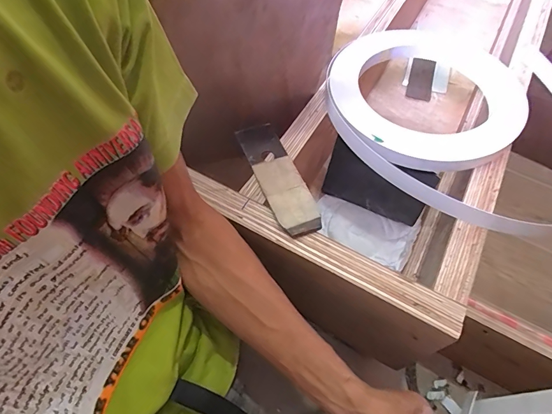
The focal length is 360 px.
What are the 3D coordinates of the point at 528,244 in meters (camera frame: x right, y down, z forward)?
(0.613, 0.090, 0.876)

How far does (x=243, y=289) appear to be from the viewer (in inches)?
14.26

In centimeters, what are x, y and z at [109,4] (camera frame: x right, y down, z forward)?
(-9.2, -11.2, 19.9)

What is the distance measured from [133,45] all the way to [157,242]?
0.486 feet

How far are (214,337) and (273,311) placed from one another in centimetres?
10.1

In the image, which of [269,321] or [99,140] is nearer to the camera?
[99,140]

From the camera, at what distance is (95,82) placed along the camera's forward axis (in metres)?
0.199

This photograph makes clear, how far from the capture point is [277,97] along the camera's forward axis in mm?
510

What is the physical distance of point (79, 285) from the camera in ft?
0.853

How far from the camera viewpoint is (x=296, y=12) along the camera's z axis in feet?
1.267

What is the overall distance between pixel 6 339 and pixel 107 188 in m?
0.108

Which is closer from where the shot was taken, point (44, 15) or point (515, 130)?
point (44, 15)

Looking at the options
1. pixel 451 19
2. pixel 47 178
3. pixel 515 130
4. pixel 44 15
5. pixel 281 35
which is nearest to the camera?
pixel 44 15

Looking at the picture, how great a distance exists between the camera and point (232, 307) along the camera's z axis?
0.359m

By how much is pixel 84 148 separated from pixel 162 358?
8.98 inches

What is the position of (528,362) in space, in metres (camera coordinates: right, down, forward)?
(0.396, 0.243, 0.567)

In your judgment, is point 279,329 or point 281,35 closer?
point 279,329

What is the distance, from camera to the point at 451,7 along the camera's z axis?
3.106 ft

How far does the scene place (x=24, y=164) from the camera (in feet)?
0.596

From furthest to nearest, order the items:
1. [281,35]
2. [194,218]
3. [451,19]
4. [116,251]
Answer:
[451,19] → [281,35] → [194,218] → [116,251]

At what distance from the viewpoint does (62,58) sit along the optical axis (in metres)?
0.184

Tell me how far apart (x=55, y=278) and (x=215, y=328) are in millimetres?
225

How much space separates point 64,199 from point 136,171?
0.158 ft
